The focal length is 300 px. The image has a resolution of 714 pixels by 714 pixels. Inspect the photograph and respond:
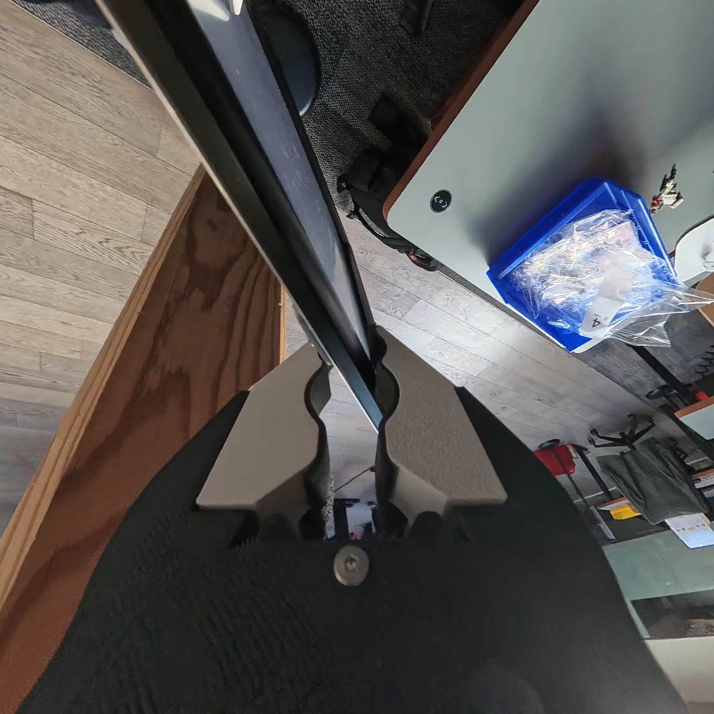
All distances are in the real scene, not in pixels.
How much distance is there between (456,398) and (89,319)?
1.758 meters

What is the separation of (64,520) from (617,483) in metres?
4.343

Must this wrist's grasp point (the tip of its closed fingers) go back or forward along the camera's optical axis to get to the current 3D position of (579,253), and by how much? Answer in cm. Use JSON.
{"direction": "forward", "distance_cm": 34.7}

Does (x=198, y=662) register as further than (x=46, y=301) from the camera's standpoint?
No

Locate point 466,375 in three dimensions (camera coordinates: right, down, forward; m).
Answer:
(0.797, 0.132, 2.188)

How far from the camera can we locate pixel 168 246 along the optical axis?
1.208ft

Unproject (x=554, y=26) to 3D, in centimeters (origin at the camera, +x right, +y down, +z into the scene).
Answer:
(22.2, -37.1, 33.6)

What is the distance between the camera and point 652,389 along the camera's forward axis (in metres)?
2.911

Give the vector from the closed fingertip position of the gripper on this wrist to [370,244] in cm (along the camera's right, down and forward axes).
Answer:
(6.1, -47.0, 112.9)

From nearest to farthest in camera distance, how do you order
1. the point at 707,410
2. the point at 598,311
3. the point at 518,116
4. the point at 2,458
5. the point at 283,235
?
1. the point at 283,235
2. the point at 518,116
3. the point at 598,311
4. the point at 707,410
5. the point at 2,458

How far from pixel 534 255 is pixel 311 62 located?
2.676ft

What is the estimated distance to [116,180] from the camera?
969 mm

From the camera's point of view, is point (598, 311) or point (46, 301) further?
point (46, 301)

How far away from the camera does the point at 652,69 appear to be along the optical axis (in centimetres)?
37.9

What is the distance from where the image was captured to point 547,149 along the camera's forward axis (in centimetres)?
43.2

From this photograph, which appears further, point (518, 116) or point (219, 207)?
point (219, 207)

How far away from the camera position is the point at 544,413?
294.3 cm

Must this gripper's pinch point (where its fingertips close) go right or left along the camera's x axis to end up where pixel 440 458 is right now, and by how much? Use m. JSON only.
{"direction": "right", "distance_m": 0.022}

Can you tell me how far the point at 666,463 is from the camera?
2.933m

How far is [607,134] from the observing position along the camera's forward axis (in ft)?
1.407

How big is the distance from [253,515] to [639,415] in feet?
15.384

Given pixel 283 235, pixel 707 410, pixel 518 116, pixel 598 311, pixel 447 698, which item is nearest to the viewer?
pixel 447 698

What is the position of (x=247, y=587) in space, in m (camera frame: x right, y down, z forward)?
(-0.017, 0.037, 0.048)

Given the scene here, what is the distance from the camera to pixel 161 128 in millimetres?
892

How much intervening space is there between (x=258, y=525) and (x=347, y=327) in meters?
0.062

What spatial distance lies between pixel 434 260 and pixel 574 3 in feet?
1.852

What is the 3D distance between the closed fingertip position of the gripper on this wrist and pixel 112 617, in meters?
0.125
